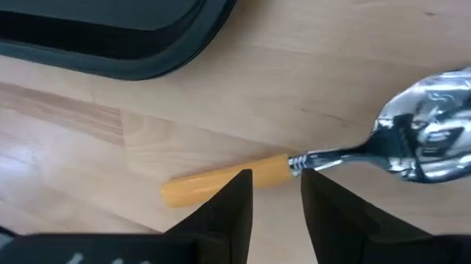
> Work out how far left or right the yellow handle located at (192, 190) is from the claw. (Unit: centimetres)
4.6 centimeters to the left
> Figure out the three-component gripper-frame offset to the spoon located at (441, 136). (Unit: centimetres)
6.2 centimeters to the right, then 2.0 centimeters up, then 0.2 centimeters back
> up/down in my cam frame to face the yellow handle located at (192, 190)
down
